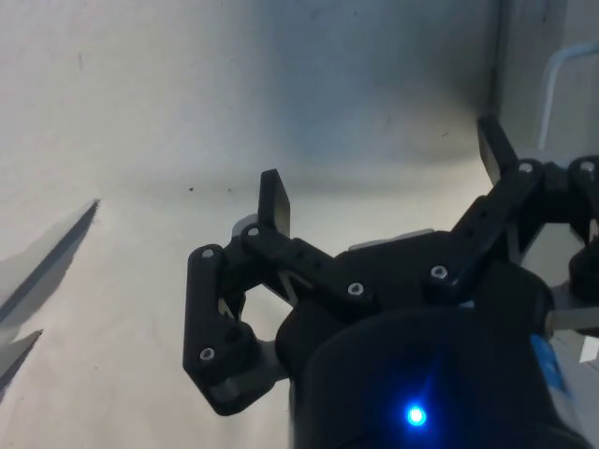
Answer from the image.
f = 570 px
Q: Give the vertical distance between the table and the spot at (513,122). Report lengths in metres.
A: 0.032 m
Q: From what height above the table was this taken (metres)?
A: 0.389 m
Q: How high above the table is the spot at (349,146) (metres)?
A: 0.000 m
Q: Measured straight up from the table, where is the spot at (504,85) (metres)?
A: 0.016 m
